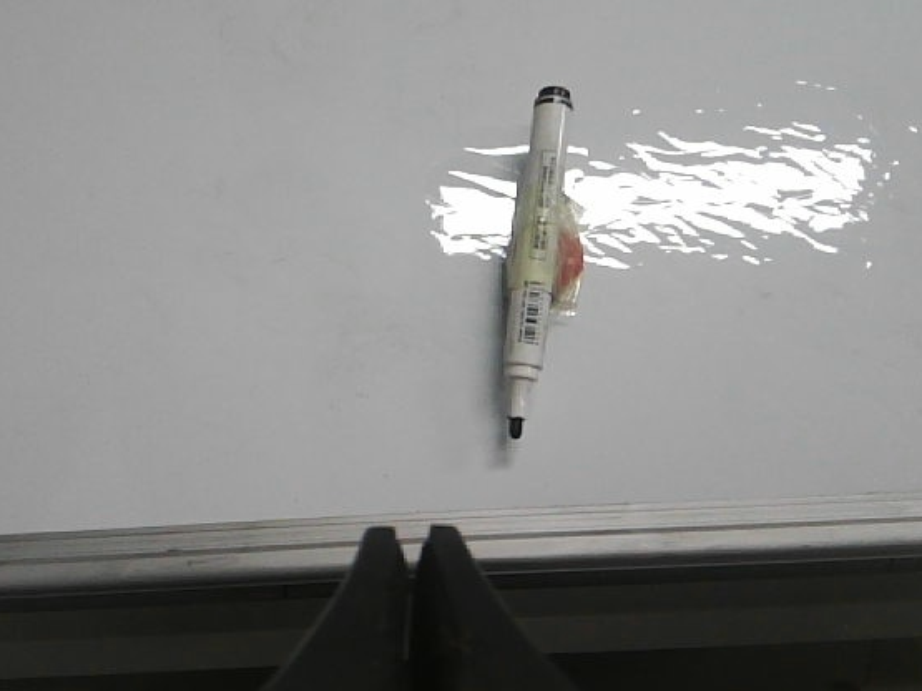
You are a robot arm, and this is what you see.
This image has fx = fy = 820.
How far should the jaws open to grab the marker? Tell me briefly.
About 1.9 cm across.
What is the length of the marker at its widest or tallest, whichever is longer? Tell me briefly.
Around 13.6 cm, longest side.
